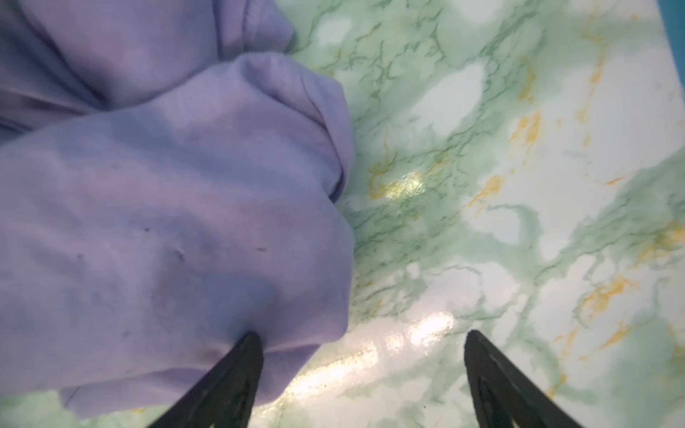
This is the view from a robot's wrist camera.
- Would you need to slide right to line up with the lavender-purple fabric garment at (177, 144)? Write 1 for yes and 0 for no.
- 0
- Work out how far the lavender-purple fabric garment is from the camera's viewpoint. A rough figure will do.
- Somewhere near 0.07 meters.
